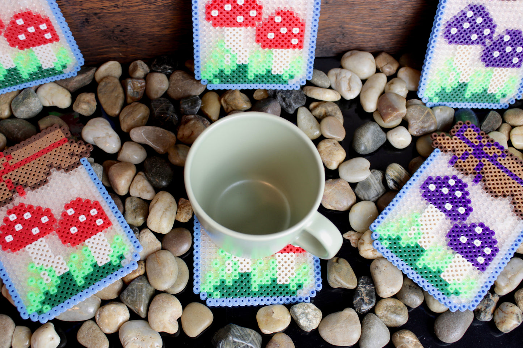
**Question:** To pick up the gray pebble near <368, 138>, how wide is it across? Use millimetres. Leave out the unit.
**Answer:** 30

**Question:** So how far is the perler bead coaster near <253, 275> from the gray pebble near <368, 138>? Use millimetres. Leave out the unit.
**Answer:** 160

